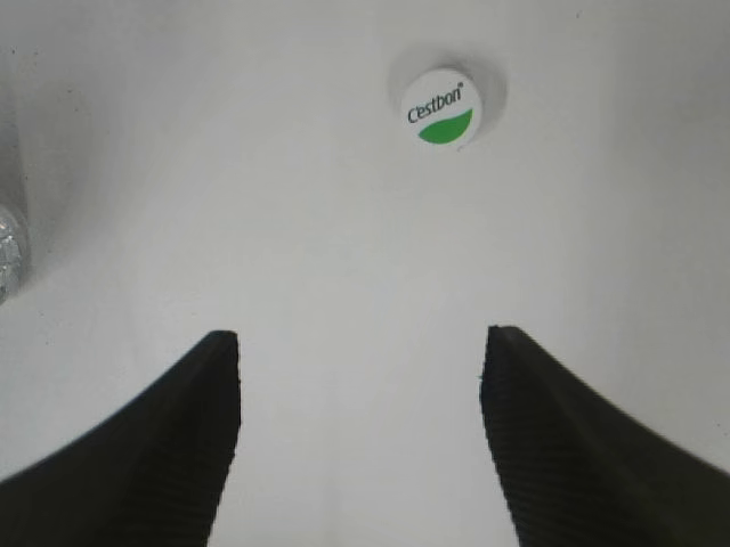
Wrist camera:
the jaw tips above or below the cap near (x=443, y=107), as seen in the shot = below
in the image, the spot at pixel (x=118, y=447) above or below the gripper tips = below
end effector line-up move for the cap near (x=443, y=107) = right 0.03 metres, then up 0.04 metres
